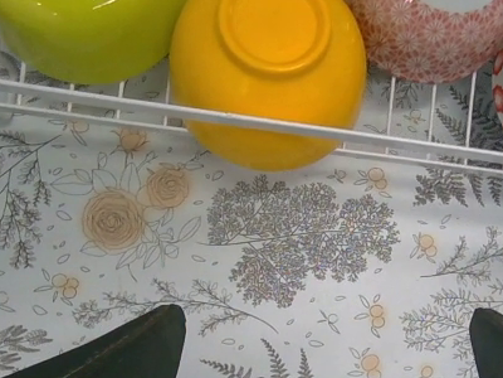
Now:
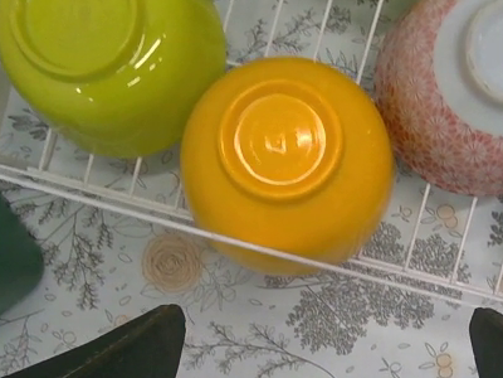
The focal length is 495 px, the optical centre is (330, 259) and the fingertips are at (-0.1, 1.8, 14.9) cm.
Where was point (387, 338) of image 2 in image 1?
[325, 291]
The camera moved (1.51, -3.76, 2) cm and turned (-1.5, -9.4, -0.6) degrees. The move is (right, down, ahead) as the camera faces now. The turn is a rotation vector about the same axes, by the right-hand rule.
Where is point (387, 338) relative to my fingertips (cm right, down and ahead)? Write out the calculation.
Match in image 1: (325, 291)
Lens distortion: small
With the camera's turn undone = (325, 291) rotated by (1.5, 9.4, 0.6) degrees = (406, 279)
Disparity in y = 279 - 338 = -59 px
Pixels from centre = 279 - 259 = 20 px
Depth = (focal length * move down - pixels from centre * move ahead) / disparity = (495 * (-3.76) - 20 * 2) / (-59) = (-1861.2 - 40) / (-59) = -1901.2 / (-59) = 32.2 cm
Right of the camera = (x - centre x) * depth / focal length = (387 - 330) * 32.2 / 495 = 3.7 cm
Down from the camera = (y - centre y) * depth / focal length = (338 - 259) * 32.2 / 495 = 5.1 cm
Offset = (right, down, depth) - fingertips = (3.7, 5.1, 32.2) - (-0.1, 1.8, 14.9) = (3.8, 3.3, 17.3) cm
Between the fingers? no
